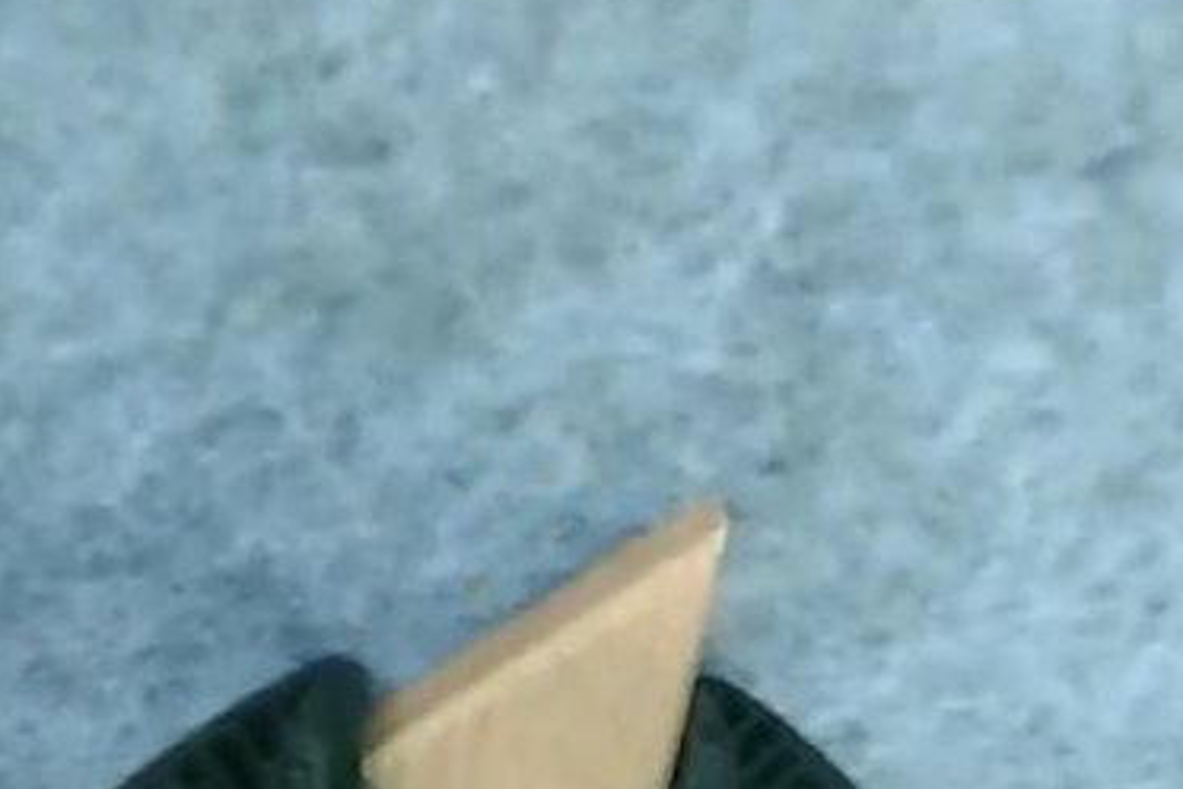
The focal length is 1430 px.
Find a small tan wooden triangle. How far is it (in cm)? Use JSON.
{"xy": [523, 761], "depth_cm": 10.4}
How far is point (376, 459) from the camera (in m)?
0.100
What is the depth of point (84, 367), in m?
0.097
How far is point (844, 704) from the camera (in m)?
0.109
